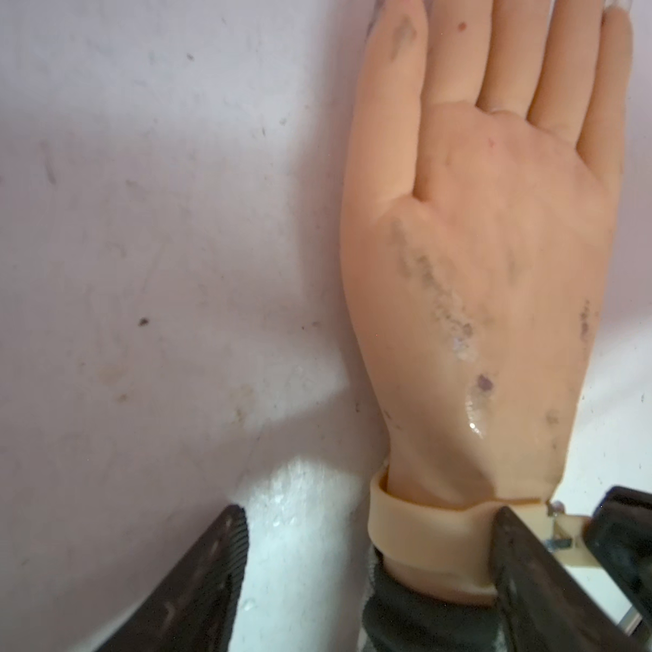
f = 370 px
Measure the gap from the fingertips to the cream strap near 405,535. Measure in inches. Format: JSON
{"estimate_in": 0.5}

